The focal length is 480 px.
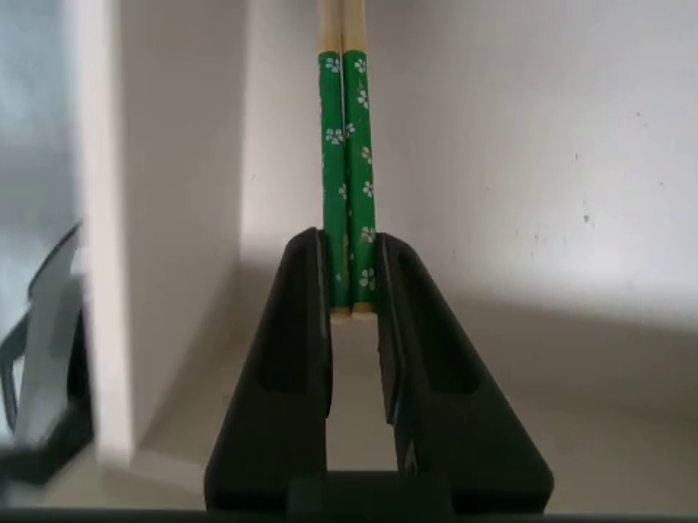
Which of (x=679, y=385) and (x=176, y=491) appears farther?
(x=679, y=385)

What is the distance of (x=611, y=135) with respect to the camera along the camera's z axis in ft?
0.930

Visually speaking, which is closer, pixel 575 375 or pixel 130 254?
pixel 130 254

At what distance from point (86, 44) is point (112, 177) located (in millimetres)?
52

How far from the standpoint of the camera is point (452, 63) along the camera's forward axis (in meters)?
0.280

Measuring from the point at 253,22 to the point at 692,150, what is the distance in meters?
0.265

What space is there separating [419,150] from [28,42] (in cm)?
74.5

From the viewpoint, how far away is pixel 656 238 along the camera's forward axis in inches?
11.79

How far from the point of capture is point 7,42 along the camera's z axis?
0.719 m

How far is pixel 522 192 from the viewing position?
30.0 cm

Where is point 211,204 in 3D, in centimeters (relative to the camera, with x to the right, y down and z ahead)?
(-8.1, -3.4, 27.6)

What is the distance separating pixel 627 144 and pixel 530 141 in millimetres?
53

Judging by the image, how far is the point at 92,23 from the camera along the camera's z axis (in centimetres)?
17.5

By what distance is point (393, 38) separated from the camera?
279 millimetres

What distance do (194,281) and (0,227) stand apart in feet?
2.559

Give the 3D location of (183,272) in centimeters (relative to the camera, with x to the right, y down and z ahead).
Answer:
(-9.0, 0.6, 25.5)

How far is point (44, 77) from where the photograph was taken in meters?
0.727

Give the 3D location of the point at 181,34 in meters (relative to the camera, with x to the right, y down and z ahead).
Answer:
(-0.080, -0.109, 0.221)

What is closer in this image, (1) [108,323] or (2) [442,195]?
(1) [108,323]

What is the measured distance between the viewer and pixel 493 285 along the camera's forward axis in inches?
12.46
